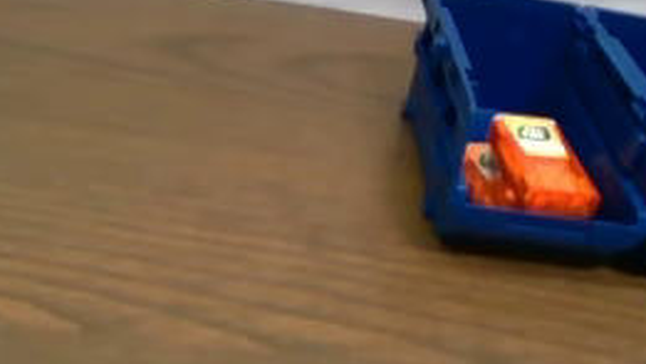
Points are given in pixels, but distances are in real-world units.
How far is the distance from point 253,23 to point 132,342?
1.011ft

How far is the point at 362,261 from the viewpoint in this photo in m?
0.38

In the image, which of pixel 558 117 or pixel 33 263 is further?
pixel 558 117

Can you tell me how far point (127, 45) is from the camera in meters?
0.51

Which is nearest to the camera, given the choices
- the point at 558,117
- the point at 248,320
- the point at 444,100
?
the point at 248,320

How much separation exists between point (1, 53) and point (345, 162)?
21.7 cm

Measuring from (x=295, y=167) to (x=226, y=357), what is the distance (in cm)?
14.0

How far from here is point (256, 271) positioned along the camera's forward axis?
362 millimetres

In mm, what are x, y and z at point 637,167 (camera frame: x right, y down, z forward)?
(151, -7, 387)

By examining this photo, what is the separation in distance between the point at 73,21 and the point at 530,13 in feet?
0.96

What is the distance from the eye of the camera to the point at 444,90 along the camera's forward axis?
1.346ft

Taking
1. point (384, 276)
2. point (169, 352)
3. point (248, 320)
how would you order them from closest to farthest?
point (169, 352) < point (248, 320) < point (384, 276)

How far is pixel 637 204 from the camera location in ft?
1.24

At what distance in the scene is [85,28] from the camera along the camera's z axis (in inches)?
20.26

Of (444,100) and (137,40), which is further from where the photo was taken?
(137,40)

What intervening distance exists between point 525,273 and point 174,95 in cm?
22.2

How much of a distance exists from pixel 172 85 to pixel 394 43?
18.2 centimetres

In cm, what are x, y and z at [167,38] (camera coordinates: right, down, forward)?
(-10.3, -9.5, 52.6)

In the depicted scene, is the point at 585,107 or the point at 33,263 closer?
the point at 33,263

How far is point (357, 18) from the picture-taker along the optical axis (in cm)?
60.9

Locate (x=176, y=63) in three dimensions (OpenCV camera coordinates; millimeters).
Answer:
(-92, -75, 500)

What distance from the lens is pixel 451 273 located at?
38.5cm

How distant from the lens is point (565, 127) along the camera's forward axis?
0.46 metres
